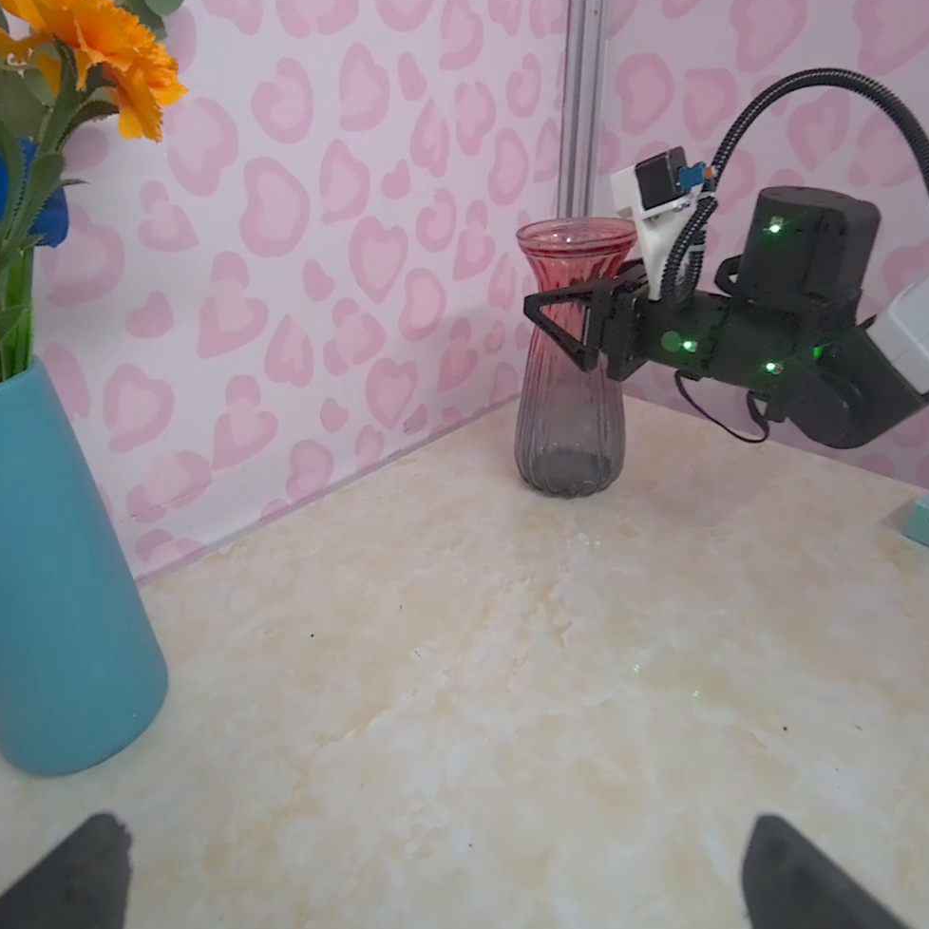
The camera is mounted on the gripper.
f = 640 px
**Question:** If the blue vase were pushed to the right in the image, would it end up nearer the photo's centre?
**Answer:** yes

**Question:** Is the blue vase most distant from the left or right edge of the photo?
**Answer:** right

